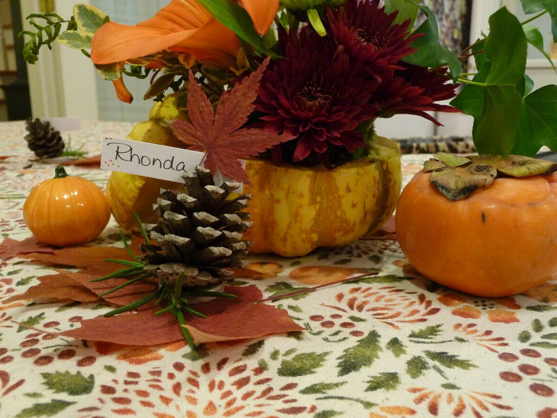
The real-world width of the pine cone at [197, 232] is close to 5.4 cm.
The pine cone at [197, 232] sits 31.3 cm from the camera.
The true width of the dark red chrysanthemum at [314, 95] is 6.8 cm.
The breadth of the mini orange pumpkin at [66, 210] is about 5.2 cm.
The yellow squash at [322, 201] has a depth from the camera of 38.1 cm.
